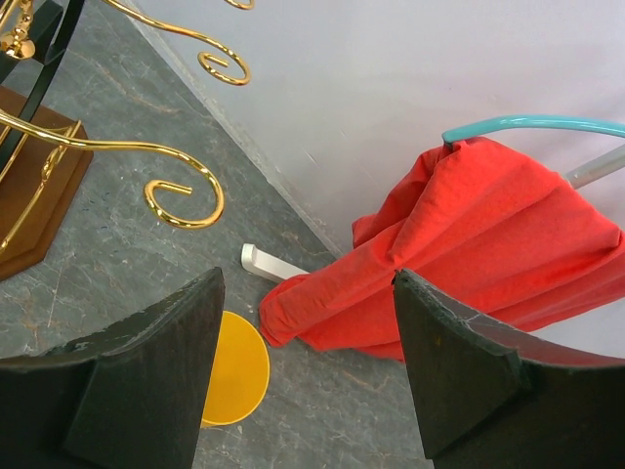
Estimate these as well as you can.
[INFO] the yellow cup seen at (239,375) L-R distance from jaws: 2.4 inches left
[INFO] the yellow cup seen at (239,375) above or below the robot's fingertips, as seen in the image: below
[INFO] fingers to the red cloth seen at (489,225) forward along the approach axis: 5.7 inches
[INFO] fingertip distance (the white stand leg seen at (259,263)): 15.7 inches
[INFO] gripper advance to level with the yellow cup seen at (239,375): 1.2 inches
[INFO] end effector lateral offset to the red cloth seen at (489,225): 6.5 inches right
